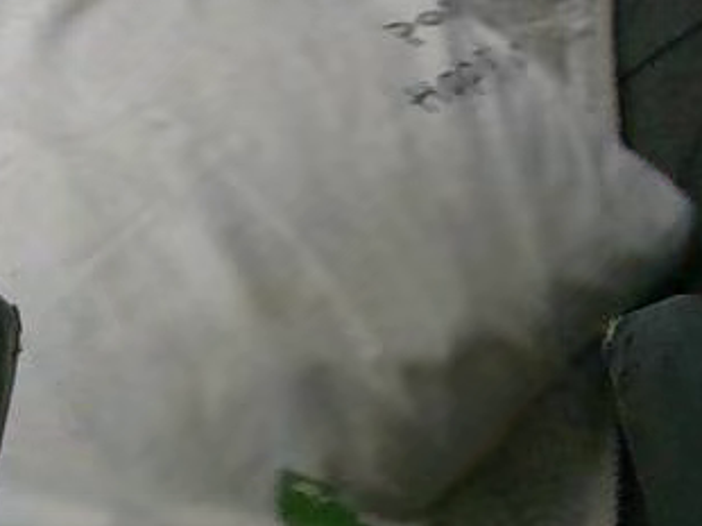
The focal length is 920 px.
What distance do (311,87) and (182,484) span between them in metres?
0.199

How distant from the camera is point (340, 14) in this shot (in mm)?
478

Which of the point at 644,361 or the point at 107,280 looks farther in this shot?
the point at 107,280

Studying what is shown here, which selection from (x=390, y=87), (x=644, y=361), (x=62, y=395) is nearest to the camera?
(x=644, y=361)

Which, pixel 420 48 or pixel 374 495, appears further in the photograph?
pixel 420 48

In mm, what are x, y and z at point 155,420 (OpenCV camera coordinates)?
(-63, 51, 295)

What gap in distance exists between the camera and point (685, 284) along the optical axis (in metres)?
0.537

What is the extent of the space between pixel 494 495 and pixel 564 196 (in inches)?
6.39

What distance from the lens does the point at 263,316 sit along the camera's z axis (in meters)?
0.330

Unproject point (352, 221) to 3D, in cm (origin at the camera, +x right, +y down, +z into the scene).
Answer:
(0.0, -1.7, 37.6)

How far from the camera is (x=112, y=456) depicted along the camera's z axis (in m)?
0.284

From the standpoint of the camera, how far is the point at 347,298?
354 mm

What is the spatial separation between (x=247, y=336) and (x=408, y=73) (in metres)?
0.185

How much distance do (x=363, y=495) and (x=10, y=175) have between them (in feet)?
0.575

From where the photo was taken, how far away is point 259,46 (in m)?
0.432

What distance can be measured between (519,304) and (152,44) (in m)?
0.198

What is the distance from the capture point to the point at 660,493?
99mm

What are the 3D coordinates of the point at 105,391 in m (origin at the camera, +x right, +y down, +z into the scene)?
(-0.079, 0.041, 0.292)

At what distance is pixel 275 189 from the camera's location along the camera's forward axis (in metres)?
0.367

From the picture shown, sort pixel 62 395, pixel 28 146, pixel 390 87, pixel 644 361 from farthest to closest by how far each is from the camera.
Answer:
pixel 390 87 > pixel 28 146 > pixel 62 395 > pixel 644 361

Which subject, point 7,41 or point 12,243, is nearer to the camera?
point 12,243

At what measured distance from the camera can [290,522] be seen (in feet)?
1.028

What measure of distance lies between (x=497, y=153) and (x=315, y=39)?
102mm
